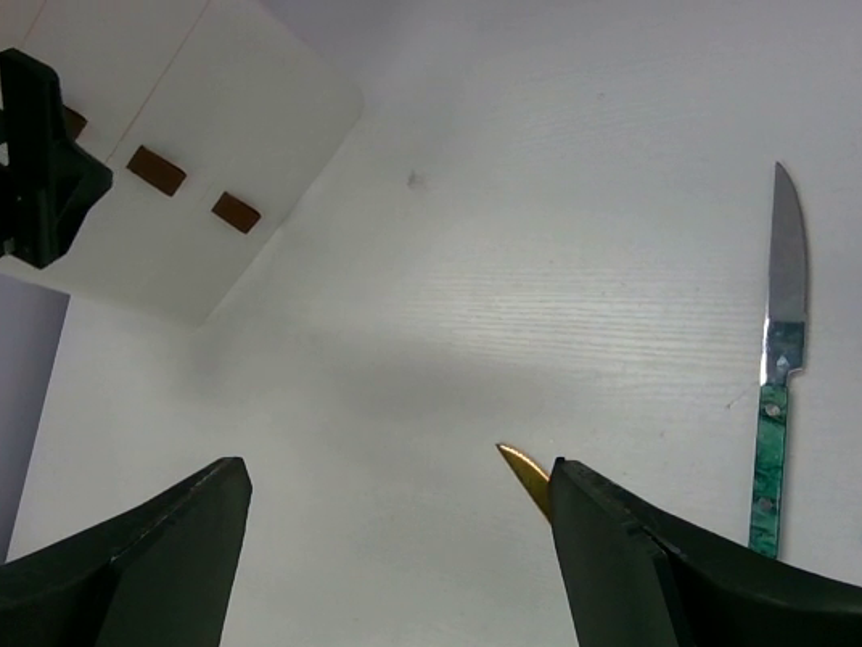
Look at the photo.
In the photo, does the gold knife seen at [534, 478] appear to the left of the hand?

nope

Is the teal-handled knife seen at [788, 253] positioned to the left or right of the gripper in this frame?

Right, judging by the image.

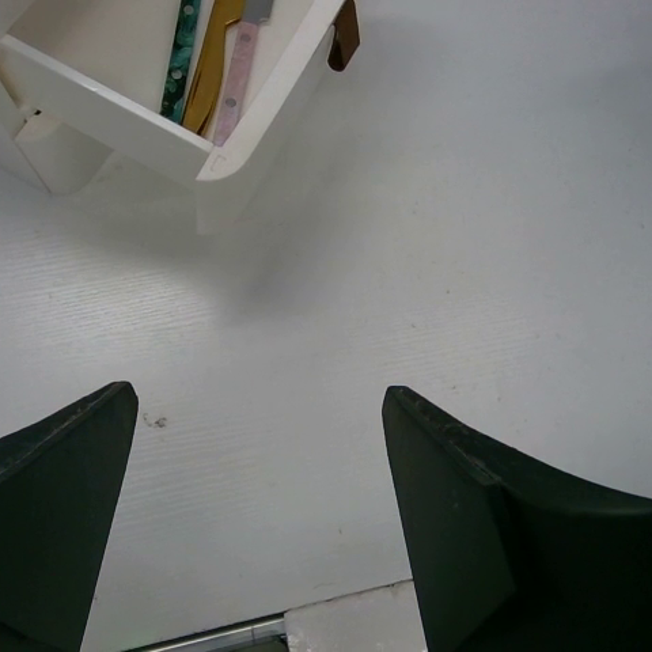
In the photo, does the teal-handled knife seen at [182, 57] appear to the left of the hand?

yep

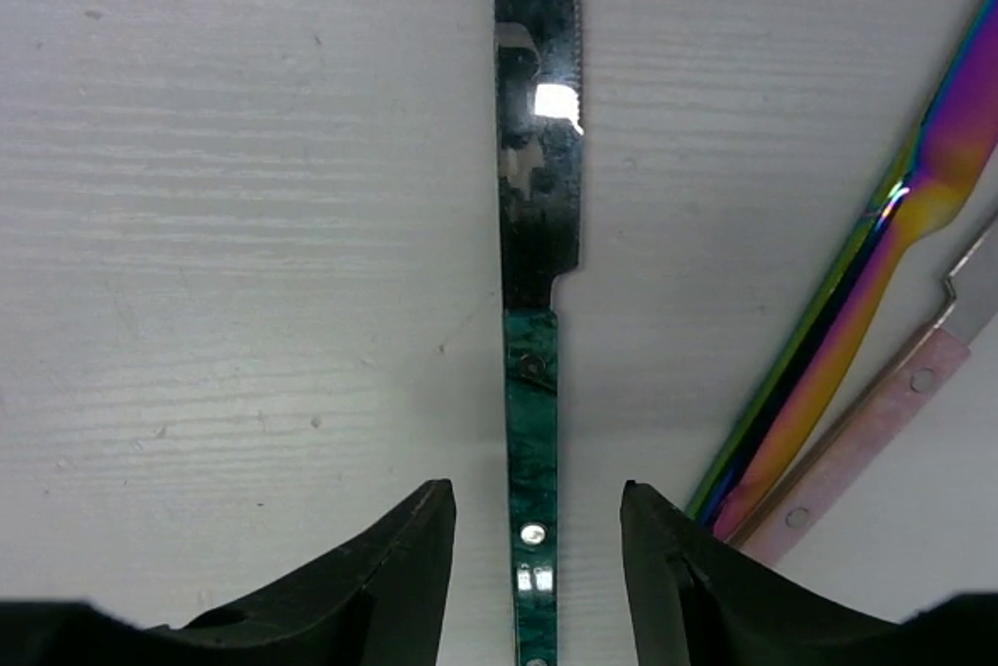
In the photo, does the rainbow-coloured knife seen at [932, 176] appear to the left of the hand?

nope

